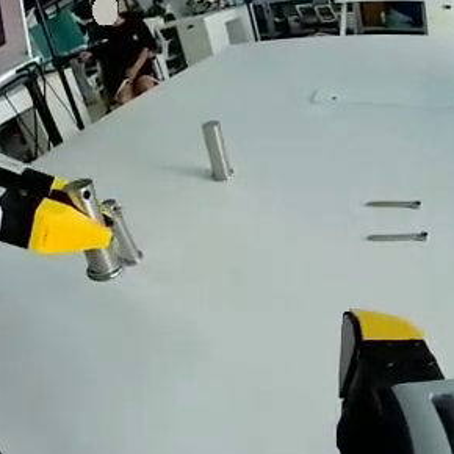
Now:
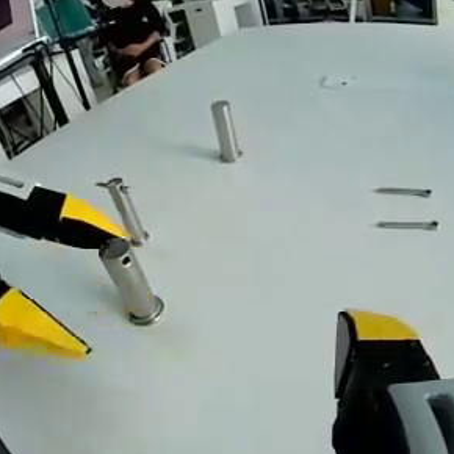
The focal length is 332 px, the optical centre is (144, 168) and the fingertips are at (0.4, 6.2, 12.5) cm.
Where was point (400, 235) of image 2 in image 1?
[390, 247]
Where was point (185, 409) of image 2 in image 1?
[181, 413]
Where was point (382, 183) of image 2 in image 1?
[372, 197]
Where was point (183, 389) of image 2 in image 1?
[179, 394]
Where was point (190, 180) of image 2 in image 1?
[182, 199]
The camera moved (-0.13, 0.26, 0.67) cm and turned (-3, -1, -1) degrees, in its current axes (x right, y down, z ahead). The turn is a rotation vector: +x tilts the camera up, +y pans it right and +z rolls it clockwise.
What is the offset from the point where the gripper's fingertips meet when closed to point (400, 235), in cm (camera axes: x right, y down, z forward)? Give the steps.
Match in image 1: (390, 247)
Lens distortion: too large to triangulate
Depth by eye ≈ 18.8 cm
Right of the camera ≈ 18.9 cm
Down from the camera ≈ 5.0 cm
From the fingertips = (right, down, depth) - fingertips = (18.9, 5.0, 18.8) - (0.4, 6.2, 12.5) = (18.5, -1.2, 6.3) cm
Between the fingers? no
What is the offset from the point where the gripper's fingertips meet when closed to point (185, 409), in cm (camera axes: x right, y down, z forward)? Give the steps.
Match in image 1: (181, 413)
Lens distortion: too large to triangulate
Depth by eye ≈ 14.5 cm
Right of the camera ≈ 2.2 cm
Down from the camera ≈ 13.1 cm
From the fingertips = (right, down, depth) - fingertips = (2.2, 13.1, 14.5) - (0.4, 6.2, 12.5) = (1.8, 6.9, 2.0) cm
Between the fingers? no
